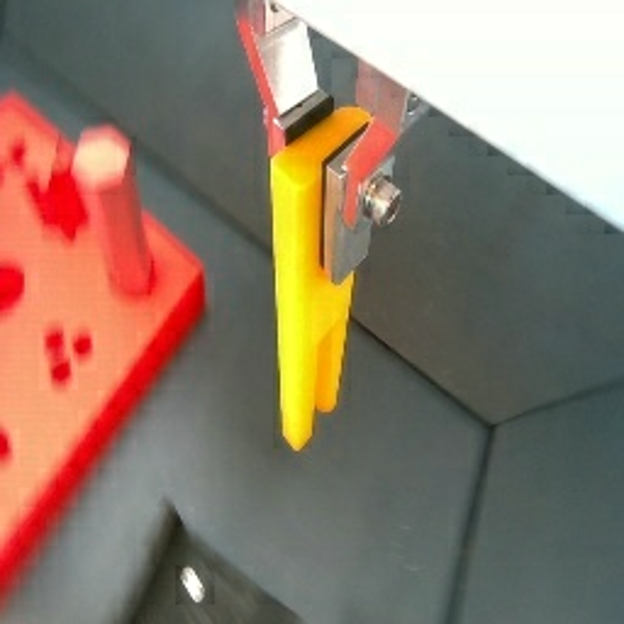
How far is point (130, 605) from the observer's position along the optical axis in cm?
23.1

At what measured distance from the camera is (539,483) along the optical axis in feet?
1.080

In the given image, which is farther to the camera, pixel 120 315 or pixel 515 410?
pixel 515 410

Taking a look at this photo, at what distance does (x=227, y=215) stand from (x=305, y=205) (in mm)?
296

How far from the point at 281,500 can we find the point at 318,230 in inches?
9.09

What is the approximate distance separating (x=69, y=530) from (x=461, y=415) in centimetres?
35.3

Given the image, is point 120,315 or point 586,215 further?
point 586,215

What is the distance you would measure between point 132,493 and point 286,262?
0.234 metres

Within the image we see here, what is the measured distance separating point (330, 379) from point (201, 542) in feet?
0.506

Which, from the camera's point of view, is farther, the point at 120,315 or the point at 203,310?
the point at 203,310

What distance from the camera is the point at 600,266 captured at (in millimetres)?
327

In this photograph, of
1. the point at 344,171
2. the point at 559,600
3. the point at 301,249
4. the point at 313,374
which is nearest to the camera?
the point at 344,171

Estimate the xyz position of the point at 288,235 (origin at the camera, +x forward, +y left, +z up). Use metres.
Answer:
(0.137, 0.006, 0.021)

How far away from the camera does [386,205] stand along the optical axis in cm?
11.4

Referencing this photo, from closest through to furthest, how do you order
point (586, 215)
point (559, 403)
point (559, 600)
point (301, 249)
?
point (301, 249)
point (559, 600)
point (586, 215)
point (559, 403)

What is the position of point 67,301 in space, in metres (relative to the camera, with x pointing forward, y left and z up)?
(0.294, 0.185, 0.006)

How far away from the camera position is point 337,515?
0.325 m

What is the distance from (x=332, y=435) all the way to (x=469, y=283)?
167 mm

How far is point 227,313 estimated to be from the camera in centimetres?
37.4

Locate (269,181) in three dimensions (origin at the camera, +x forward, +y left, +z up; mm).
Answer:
(389, 36, 100)

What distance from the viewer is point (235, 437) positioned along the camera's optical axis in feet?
1.087

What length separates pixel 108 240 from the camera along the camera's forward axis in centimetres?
25.4

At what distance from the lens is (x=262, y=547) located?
304mm
